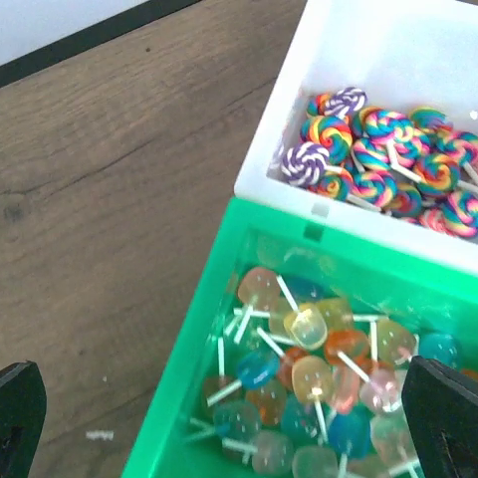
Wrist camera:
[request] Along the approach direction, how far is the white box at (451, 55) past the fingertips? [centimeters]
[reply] Estimated 13.9 cm.
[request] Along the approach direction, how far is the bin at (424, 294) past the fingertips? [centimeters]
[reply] Estimated 5.9 cm.
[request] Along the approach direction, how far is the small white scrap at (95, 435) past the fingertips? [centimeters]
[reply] Estimated 7.5 cm.
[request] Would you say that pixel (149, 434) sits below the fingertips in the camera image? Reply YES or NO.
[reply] YES.
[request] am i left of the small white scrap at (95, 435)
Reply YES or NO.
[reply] NO
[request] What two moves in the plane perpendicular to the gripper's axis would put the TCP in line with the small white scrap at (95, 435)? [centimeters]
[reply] To line the gripper up with the small white scrap at (95, 435) in its own frame, it should move 7.0 cm to the left and 11.2 cm down.
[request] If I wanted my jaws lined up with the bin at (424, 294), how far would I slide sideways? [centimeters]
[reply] Roughly 7.9 cm to the right for the bin at (424, 294).
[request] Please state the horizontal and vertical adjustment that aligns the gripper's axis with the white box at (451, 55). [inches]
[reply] To line the gripper up with the white box at (451, 55) in its own frame, it should move 4.4 in to the right and 3.0 in up.
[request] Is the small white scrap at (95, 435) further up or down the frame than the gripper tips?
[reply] In the frame, the small white scrap at (95, 435) appears further down.
